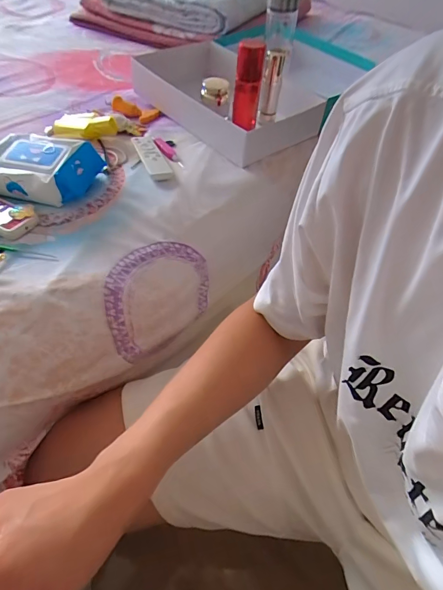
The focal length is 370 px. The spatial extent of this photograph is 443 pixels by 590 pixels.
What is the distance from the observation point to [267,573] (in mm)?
934

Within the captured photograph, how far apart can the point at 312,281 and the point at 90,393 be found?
1.135ft

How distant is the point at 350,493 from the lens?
1.376ft

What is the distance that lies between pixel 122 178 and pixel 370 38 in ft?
3.819

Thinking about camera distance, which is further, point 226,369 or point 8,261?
point 8,261

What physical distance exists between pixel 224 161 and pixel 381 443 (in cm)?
54.3

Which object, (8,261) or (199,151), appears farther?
(199,151)

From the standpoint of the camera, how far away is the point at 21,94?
866mm

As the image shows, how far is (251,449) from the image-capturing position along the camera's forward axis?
1.476 feet

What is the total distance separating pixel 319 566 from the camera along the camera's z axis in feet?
2.553

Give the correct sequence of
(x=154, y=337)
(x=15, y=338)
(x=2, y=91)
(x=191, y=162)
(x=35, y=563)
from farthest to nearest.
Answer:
(x=2, y=91)
(x=191, y=162)
(x=154, y=337)
(x=15, y=338)
(x=35, y=563)

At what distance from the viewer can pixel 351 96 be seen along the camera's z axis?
0.279 m

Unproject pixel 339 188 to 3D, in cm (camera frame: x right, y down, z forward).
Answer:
(8.9, -8.0, 27.9)

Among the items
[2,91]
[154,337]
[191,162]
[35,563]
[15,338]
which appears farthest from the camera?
[2,91]

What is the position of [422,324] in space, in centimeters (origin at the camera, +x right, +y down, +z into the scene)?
(13.9, 2.1, 25.6)

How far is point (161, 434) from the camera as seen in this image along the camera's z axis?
31.5cm

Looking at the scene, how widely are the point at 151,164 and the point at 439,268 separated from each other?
0.517m

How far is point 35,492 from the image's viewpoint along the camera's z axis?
0.284 m

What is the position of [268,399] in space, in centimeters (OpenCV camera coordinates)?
(5.9, 13.1, 46.7)

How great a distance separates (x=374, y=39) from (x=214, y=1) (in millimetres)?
594

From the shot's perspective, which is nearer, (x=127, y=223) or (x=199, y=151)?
(x=127, y=223)

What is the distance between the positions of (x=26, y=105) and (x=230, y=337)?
0.787 metres

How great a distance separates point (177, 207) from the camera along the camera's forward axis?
57.7cm
